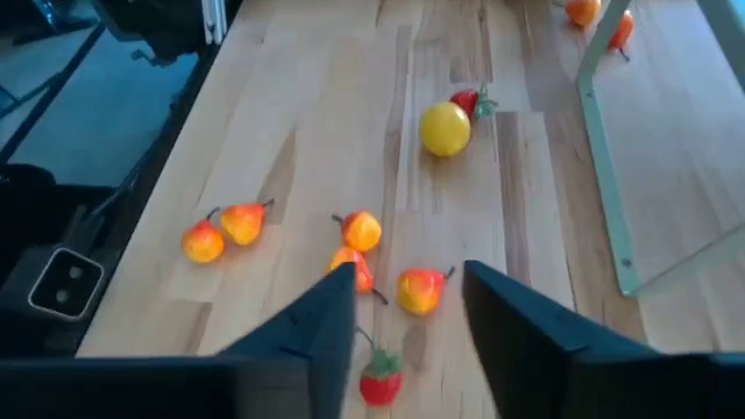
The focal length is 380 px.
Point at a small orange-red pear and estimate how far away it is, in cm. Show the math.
Location: (420, 290)
Opposite edges: (425, 269), (428, 313)
Size in pixels = sqrt((428 - 425)**2 + (313 - 269)**2) = 44 px
True size ~ 2.9 cm
Distance = focal length * true size / size in pixels = 380 * 2.9 / 44 = 25.0 cm
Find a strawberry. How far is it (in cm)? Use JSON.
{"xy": [381, 384], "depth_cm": 23.1}
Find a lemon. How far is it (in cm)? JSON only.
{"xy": [444, 128], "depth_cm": 31.1}
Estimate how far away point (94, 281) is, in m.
0.288
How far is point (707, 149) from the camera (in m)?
0.315
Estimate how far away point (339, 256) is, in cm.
26.7
